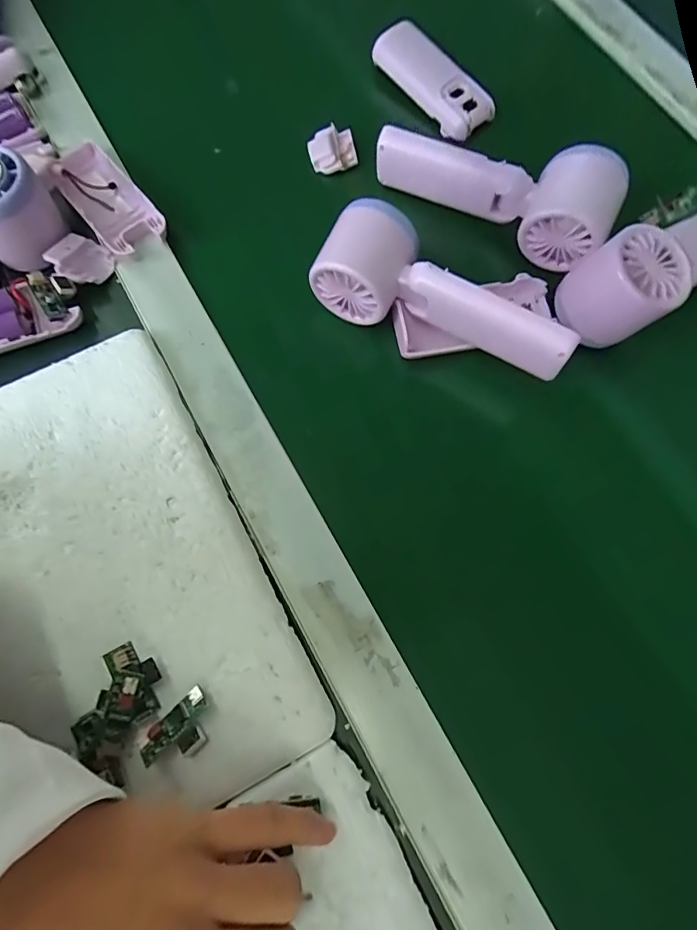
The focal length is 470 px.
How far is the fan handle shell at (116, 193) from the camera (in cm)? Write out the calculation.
Endpoints: (66, 153), (140, 241)
True size ≈ 8.2 cm
Apparent size = sqrt((140 - 66)^2 + (241 - 153)^2) = 115 px
Distance from the camera = focal length * true size / apparent size = 470 * 8.2 / 115 = 33.5 cm
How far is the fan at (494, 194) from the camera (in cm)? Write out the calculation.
Endpoints: (377, 177), (625, 200)
True size ≈ 16.9 cm
Apparent size = sqrt((625 - 377)^2 + (200 - 177)^2) = 249 px
Distance from the camera = focal length * true size / apparent size = 470 * 16.9 / 249 = 31.9 cm
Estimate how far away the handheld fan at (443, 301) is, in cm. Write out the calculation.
Endpoints: (333, 225), (554, 379)
True size ≈ 16.6 cm
Apparent size = sqrt((554 - 333)^2 + (379 - 225)^2) = 269 px
Distance from the camera = focal length * true size / apparent size = 470 * 16.6 / 269 = 29.0 cm
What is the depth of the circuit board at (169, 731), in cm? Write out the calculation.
Endpoints: (142, 760), (208, 702)
True size ≈ 4.4 cm
Apparent size = sqrt((208 - 142)^2 + (760 - 702)^2) = 88 px
Distance from the camera = focal length * true size / apparent size = 470 * 4.4 / 88 = 23.5 cm
